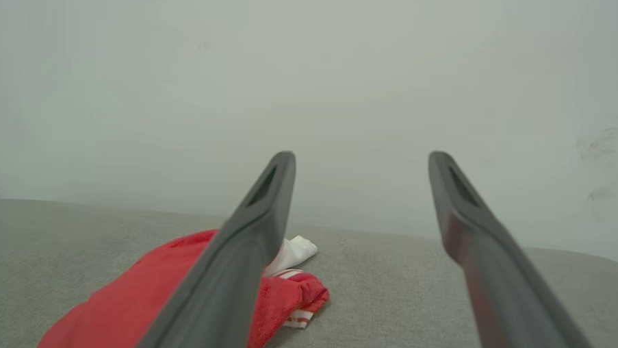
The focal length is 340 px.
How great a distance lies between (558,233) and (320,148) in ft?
1.592

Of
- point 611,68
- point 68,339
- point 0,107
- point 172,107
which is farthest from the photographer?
point 0,107

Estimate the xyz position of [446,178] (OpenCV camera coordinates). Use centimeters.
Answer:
(3.8, 0.1, 8.9)

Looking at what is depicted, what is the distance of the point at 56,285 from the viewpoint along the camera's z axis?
0.389 meters

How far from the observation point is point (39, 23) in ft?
2.340

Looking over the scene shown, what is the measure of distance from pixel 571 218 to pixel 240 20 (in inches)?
28.16

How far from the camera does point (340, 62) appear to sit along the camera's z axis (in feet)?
1.905

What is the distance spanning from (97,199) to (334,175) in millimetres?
565

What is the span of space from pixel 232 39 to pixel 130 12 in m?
0.211

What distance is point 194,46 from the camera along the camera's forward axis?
25.33 inches

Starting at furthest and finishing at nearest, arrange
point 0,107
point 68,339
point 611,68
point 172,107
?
1. point 0,107
2. point 172,107
3. point 611,68
4. point 68,339

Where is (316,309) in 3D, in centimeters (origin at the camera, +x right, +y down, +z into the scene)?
(0.8, 12.8, 32.8)

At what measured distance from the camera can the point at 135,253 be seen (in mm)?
441

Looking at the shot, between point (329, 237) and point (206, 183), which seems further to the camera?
point (206, 183)

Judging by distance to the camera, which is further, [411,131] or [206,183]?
[206,183]

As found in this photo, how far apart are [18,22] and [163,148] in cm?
40.1

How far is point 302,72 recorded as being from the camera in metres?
0.606

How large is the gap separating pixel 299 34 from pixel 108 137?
1.572 feet

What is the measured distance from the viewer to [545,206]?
1.875 feet

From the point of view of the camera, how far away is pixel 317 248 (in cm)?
43.2

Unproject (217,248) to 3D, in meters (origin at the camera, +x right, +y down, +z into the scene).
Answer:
(-0.020, 0.016, 0.080)

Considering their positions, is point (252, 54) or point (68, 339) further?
point (252, 54)

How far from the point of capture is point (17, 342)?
0.320 metres
